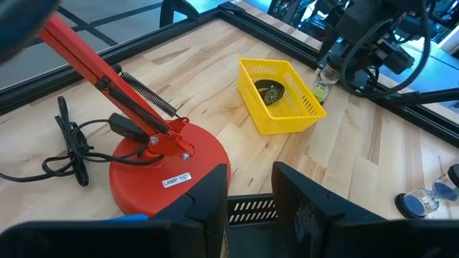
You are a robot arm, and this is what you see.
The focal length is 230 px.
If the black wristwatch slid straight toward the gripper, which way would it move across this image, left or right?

left

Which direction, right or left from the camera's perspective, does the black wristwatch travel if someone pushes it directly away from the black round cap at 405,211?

left

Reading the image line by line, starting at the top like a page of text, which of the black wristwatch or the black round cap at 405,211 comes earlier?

the black wristwatch

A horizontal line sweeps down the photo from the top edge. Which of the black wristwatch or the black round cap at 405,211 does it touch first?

the black wristwatch

